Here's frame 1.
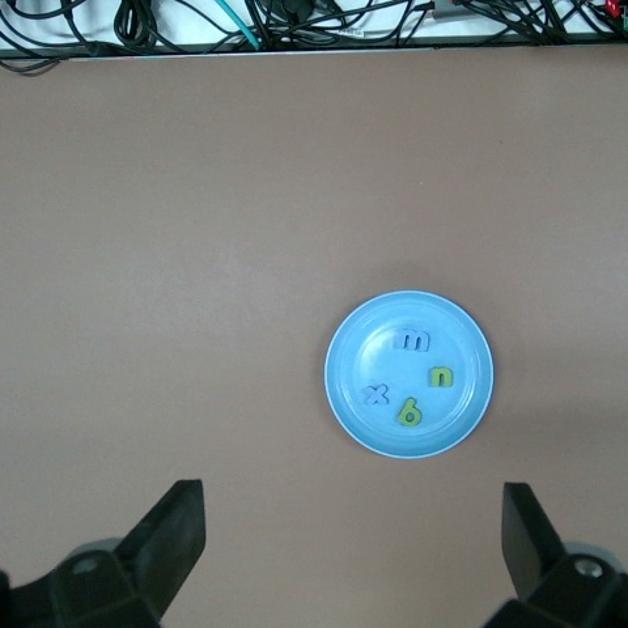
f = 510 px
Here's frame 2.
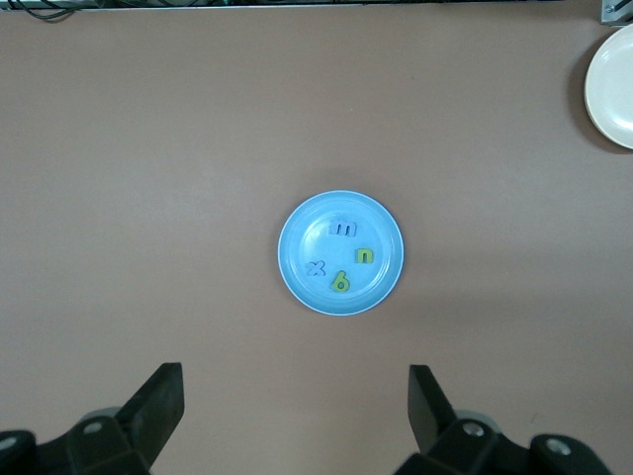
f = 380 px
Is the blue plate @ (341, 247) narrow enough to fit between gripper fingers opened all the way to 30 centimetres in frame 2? yep
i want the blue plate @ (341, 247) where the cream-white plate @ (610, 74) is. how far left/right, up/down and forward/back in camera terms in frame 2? right: 42.8 centimetres, up: 27.7 centimetres, back: 2.1 centimetres
